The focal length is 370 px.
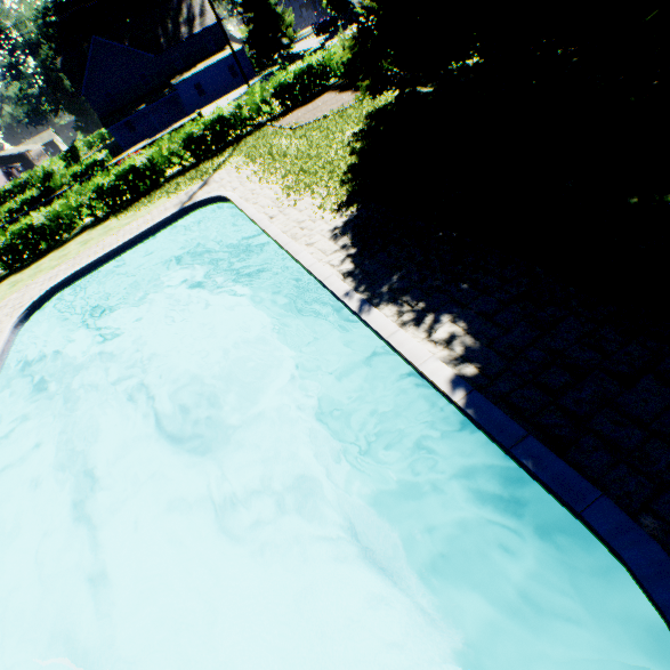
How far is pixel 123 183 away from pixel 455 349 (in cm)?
2304

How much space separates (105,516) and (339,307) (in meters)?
7.61

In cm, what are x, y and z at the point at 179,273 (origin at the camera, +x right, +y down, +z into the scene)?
(-767, -306, 1777)

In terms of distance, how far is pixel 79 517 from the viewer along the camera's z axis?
9223 mm

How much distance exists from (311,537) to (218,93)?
5537 centimetres

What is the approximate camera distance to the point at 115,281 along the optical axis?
16.6 m

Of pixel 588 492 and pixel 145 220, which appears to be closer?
pixel 588 492

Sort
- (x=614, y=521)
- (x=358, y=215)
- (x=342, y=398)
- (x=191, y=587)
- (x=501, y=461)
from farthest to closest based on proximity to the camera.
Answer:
1. (x=358, y=215)
2. (x=342, y=398)
3. (x=191, y=587)
4. (x=501, y=461)
5. (x=614, y=521)

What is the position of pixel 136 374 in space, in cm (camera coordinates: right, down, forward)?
(-731, 145, 1332)

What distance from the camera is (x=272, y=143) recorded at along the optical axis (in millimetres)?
18494

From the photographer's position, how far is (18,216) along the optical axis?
32140 mm

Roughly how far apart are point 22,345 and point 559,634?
1768 cm

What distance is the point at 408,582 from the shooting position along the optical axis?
5551 millimetres

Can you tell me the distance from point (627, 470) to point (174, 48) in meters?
62.2

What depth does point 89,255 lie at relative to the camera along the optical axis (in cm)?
1679

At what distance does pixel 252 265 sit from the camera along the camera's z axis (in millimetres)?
16287

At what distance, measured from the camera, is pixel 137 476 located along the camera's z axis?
945 cm

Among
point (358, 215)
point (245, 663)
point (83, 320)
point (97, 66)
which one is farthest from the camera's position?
point (97, 66)

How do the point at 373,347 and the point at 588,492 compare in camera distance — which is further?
the point at 373,347

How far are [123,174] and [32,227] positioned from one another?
5866 mm

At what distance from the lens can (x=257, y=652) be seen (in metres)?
5.67

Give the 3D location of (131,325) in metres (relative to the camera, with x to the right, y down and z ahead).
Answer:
(-9.50, -0.45, 16.84)

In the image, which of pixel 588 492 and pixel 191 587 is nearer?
pixel 588 492
